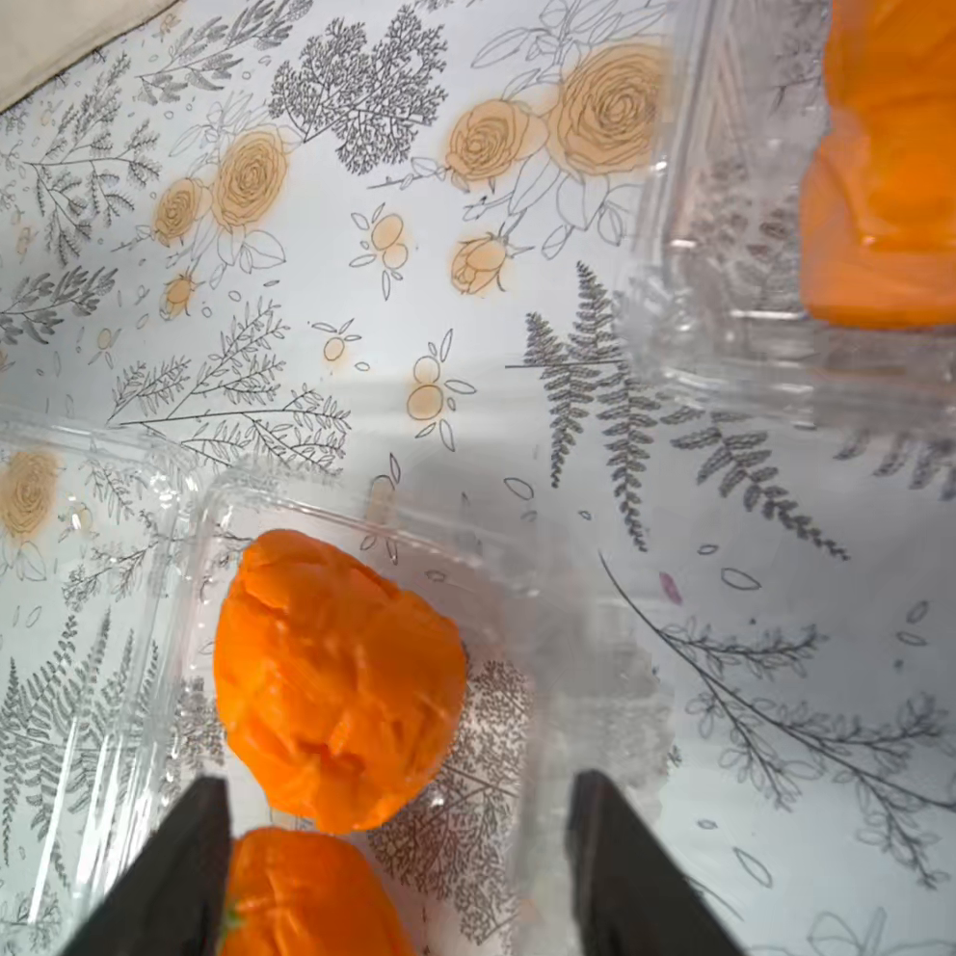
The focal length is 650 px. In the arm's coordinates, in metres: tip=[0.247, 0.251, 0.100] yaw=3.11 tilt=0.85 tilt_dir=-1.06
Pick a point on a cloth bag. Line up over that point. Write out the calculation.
Cloth bag: pixel (18, 10)
Where the gripper would land: (565, 721)
Gap right in the image ≈ -0.262 m
Gap up in the image ≈ 0.313 m
Image right, in the arm's axes = (cos(yaw), sin(yaw)) = (cos(3.11), sin(3.11)) = (-1.000, 0.032)
Image up, in the arm's axes = (-sin(yaw), cos(yaw)) = (-0.032, -1.000)
Move = gap right * image right + gap up * image up = -0.262 * (-1.000, 0.032) + 0.313 * (-0.032, -1.000) = (0.252, -0.321) m
New position = tip + move = (0.247, 0.251) + (0.252, -0.321) = (0.499, -0.070) m
Length of the move = sqrt(0.252^2 + (-0.321)^2) = 0.408 m
Lined up before moving (within 0.02 m)? 0.408 >= 0.02, so no
